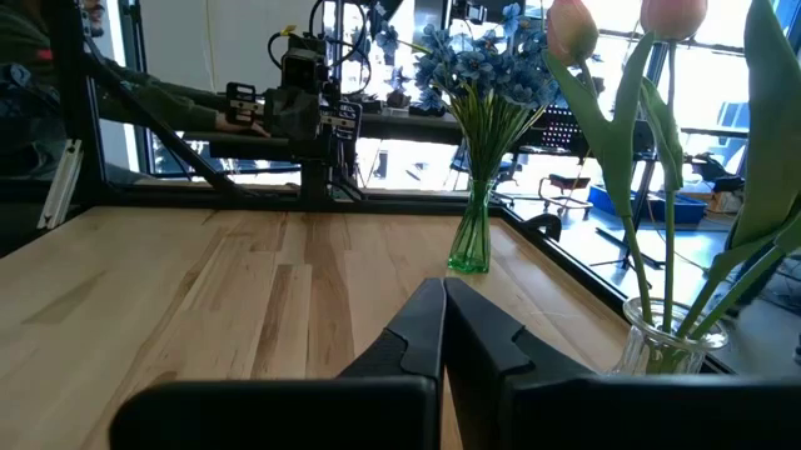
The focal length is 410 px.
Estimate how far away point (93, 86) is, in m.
0.612
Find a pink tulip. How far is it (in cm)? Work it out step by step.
Location: (571, 24)
Edges: (547, 33), (597, 33)
Apparent size = 597 - 547 = 50 px
Real size ≈ 3.1 cm
Distance from the camera = focal length · real size / apparent size = 410 · 3.1 / 50 = 25.4 cm
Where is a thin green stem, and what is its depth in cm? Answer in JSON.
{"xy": [627, 219], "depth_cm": 23.6}
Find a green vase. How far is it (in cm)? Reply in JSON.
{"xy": [468, 260], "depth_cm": 56.8}
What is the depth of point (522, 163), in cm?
376.4
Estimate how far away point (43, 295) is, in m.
0.412
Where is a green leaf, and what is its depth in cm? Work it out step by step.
Location: (657, 113)
Edges: (649, 80), (680, 189)
Apparent size = √((680 - 649)² + (189 - 80)²) = 113 px
Real size ≈ 6.9 cm
Distance from the camera = focal length · real size / apparent size = 410 · 6.9 / 113 = 25.0 cm
